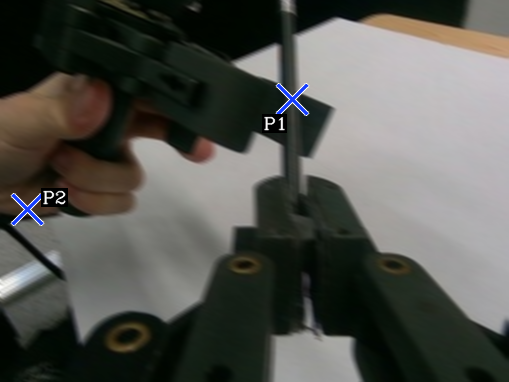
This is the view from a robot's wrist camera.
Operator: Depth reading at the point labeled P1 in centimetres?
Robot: 11.6
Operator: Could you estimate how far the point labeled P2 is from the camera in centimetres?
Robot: 19.5
